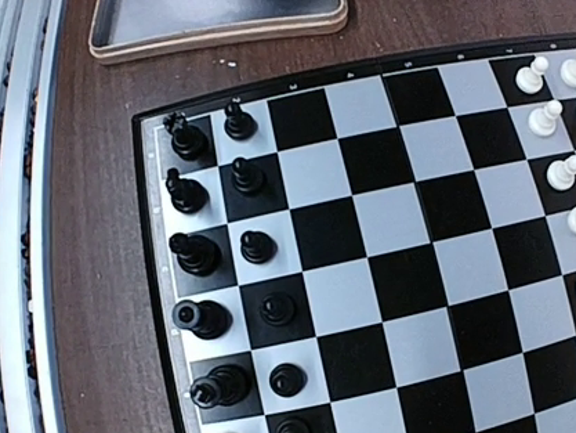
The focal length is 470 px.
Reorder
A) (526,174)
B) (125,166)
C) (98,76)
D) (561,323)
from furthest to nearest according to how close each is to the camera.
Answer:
1. (98,76)
2. (125,166)
3. (526,174)
4. (561,323)

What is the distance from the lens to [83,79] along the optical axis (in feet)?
0.948

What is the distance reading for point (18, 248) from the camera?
0.263m

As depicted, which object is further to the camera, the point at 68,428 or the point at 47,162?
the point at 47,162

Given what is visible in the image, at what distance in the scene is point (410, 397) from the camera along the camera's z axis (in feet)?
0.660

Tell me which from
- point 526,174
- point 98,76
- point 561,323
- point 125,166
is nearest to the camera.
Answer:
point 561,323

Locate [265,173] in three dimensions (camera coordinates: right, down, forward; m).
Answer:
(-0.011, -0.022, 0.237)

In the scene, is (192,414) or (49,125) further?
(49,125)

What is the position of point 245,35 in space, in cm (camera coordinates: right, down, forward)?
(-2.7, -11.0, 27.2)

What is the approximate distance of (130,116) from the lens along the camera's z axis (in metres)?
0.275

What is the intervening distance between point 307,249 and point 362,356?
0.057m

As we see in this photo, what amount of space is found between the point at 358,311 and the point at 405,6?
7.67 inches

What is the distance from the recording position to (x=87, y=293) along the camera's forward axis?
25.0cm

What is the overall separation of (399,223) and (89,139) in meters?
0.194

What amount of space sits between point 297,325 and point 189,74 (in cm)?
16.6

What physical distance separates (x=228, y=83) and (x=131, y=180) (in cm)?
8.1

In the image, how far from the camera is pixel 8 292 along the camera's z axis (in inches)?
10.06

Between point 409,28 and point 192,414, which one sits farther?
point 409,28

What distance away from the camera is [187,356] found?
0.218 m

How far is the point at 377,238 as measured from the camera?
0.222m

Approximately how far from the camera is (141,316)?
0.243 m

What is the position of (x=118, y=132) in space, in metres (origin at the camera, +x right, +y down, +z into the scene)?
(-0.104, -0.052, 0.274)
